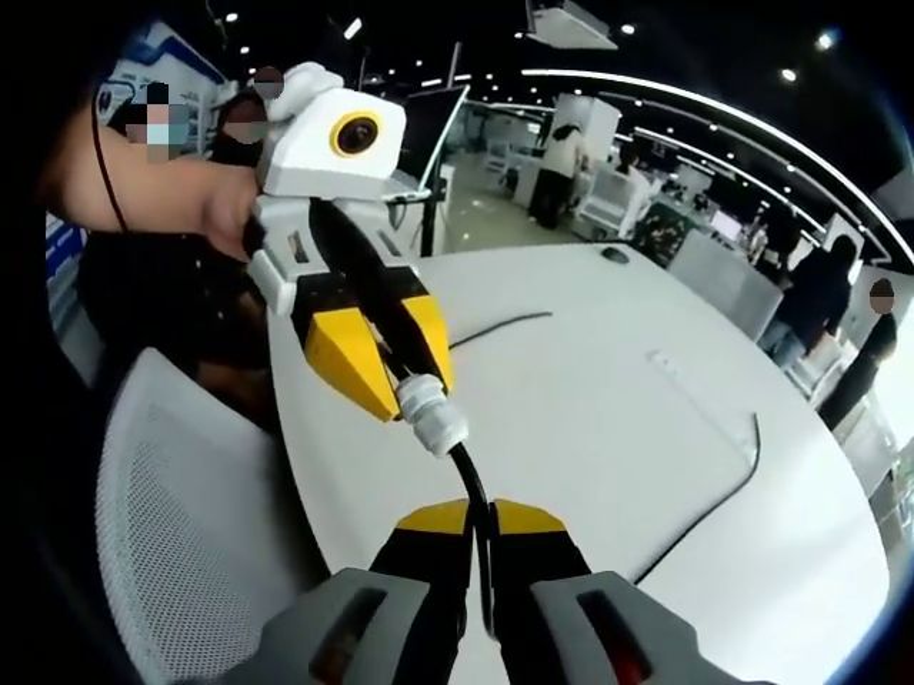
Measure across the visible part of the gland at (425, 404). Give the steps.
Physical span ≈ 3.2 cm
Endpoints: (407, 377), (453, 446)
Span in pixels = √((453 - 407)² + (446 - 377)²) = 83 px
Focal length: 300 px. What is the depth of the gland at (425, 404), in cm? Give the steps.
Depth = focal length × physical span / span in pixels = 300 × 3.2 / 83 = 11.6 cm
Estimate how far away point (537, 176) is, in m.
3.21
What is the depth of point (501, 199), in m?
4.02
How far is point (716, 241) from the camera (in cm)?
78.3
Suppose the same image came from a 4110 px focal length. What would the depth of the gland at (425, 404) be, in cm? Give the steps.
Depth = focal length × physical span / span in pixels = 4110 × 3.2 / 83 = 158.5 cm
